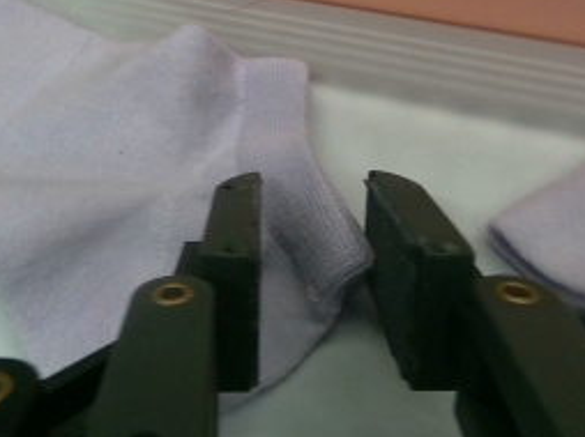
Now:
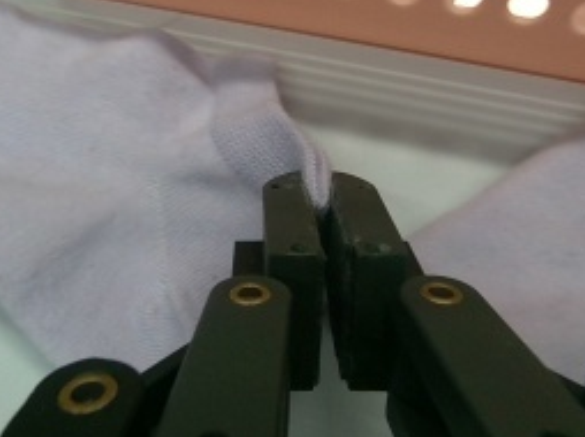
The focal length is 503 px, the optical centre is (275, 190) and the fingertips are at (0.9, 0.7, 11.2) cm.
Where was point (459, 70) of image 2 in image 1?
[546, 49]
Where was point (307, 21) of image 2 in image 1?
[392, 2]
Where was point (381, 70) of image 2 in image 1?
[467, 50]
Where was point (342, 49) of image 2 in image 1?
[426, 30]
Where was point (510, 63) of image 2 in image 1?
out of view
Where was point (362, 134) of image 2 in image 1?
[454, 111]
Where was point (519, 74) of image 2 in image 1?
out of view
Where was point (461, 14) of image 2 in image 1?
out of view
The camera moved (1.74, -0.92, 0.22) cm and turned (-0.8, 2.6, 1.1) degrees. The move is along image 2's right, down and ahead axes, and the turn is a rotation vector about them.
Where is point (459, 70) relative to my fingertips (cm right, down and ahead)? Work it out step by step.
Match in image 1: (546, 49)
Lens distortion: small
Without the rotation = (546, 49) rotated by (0.8, -2.6, -1.1) degrees = (516, 40)
Disparity in x = 516 - 459 = 57 px
Pixels from centre = 516 - 275 = 241 px
Depth = (focal length * move right - pixels from centre * move ahead) / disparity = (503 * 1.74 - 241 * 0.22) / 57 = (875.22 - 53.02) / 57 = 822.2 / 57 = 14.4 cm
Right of the camera = (x - centre x) * depth / focal length = (459 - 275) * 14.4 / 503 = 5.3 cm
Down from the camera = (y - centre y) * depth / focal length = (70 - 190) * 14.4 / 503 = -3.4 cm
From the fingertips = (right, down, depth) - fingertips = (5.3, -3.4, 14.4) - (0.9, 0.7, 11.2) = (4.4, -4.1, 3.2) cm
Would the fingertips close on that exact spot? no
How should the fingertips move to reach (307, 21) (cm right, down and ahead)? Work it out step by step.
Match in image 1: (392, 2)
Lens distortion: small
Without the rotation = (392, 2) rotated by (0.8, -2.6, -1.1) degrees = (365, -6)
Disparity in x = 365 - 307 = 58 px
Pixels from centre = 365 - 275 = 90 px
Depth = (focal length * move right - pixels from centre * move ahead) / disparity = (503 * 1.74 - 90 * 0.22) / 58 = (875.22 - 19.8) / 58 = 855.42 / 58 = 14.7 cm
Right of the camera = (x - centre x) * depth / focal length = (307 - 275) * 14.7 / 503 = 0.9 cm
Down from the camera = (y - centre y) * depth / focal length = (21 - 190) * 14.7 / 503 = -4.9 cm
From the fingertips = (right, down, depth) - fingertips = (0.9, -4.9, 14.7) - (0.9, 0.7, 11.2) = (0.0, -5.6, 3.5) cm
Would the fingertips close on that exact spot? no
